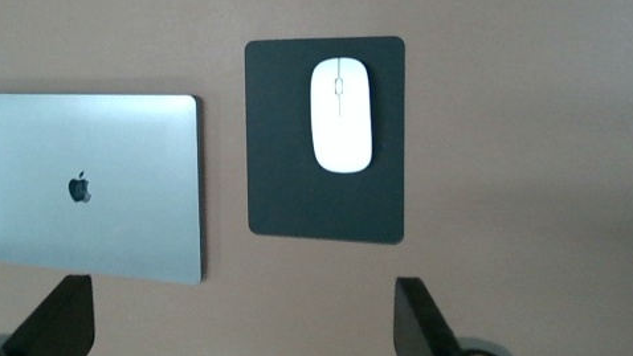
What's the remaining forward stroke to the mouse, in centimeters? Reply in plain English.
That'd be 33.8 cm.

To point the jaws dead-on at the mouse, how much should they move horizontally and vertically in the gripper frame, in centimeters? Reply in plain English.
Adjust 7.3 cm to the right and 5.0 cm up.

